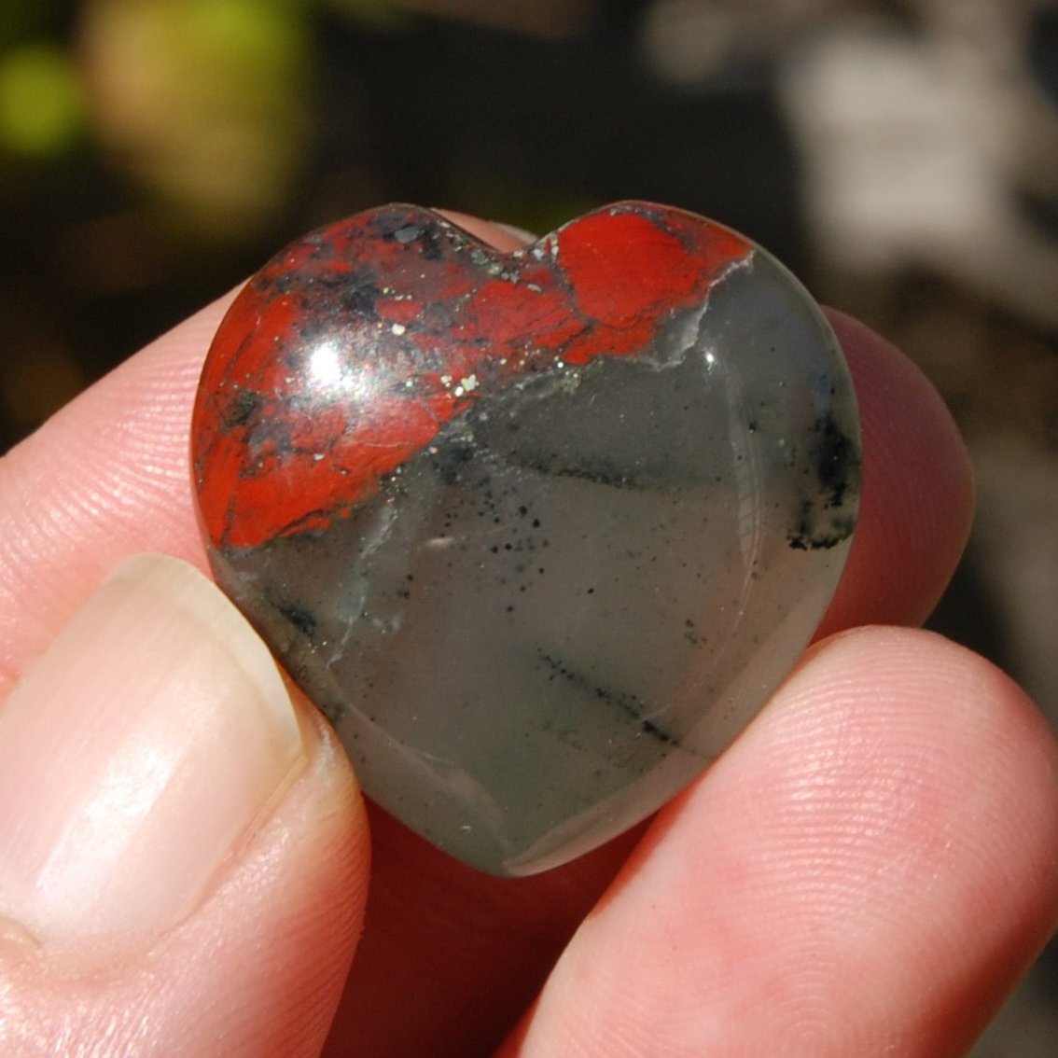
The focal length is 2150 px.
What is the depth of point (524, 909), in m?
0.116
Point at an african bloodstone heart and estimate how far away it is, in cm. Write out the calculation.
Location: (526, 509)
Edge pixels: (219, 334), (796, 657)
Size in pixels = √((796 − 219)² + (657 − 334)²) = 661 px
True size ≈ 2.9 cm
Depth = focal length × true size ÷ size in pixels = 2150 × 2.9 ÷ 661 = 9.4 cm
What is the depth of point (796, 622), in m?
0.099
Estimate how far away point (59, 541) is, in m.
0.111
